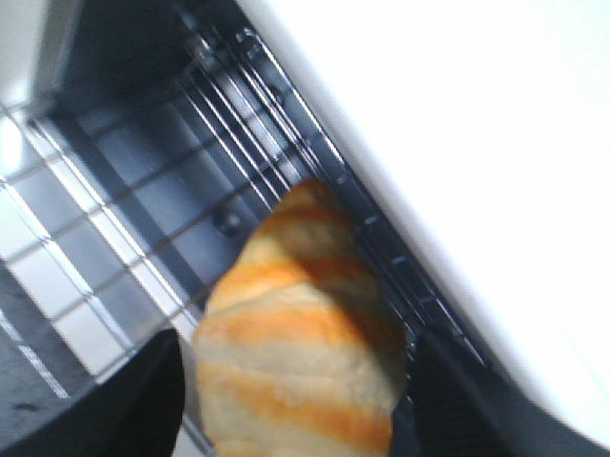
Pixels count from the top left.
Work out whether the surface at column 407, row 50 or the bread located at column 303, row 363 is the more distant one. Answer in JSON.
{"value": "bread located at column 303, row 363"}

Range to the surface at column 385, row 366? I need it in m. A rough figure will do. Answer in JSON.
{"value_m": 0.18}

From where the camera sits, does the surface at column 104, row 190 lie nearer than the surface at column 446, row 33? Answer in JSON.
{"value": false}

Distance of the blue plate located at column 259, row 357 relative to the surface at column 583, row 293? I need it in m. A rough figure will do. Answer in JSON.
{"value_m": null}

